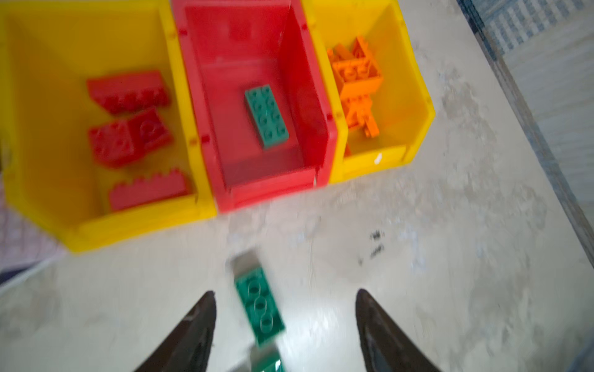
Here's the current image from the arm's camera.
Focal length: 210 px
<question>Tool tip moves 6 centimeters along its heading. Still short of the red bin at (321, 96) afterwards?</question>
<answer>Yes.</answer>
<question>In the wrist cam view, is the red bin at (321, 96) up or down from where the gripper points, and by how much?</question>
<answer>It's 6.5 centimeters up.</answer>
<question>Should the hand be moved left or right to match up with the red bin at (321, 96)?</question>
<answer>Right!</answer>
